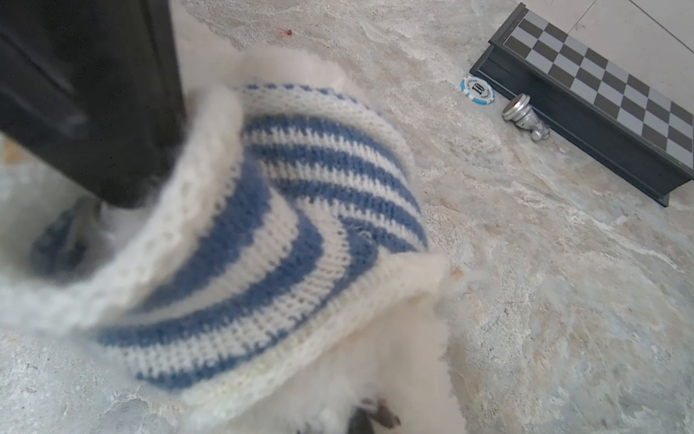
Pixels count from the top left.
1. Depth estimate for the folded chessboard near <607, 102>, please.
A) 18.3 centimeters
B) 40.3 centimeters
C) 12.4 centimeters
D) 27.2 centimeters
B
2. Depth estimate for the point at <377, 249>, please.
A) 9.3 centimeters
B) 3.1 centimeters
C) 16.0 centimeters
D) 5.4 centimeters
A
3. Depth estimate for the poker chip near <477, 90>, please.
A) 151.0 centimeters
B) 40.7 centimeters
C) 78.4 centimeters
B
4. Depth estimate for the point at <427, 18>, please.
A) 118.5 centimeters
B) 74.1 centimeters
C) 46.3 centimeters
C
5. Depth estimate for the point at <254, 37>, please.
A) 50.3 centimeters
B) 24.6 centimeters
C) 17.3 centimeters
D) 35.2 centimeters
D
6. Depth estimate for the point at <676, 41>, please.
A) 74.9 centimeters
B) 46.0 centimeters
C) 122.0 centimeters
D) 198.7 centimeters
B
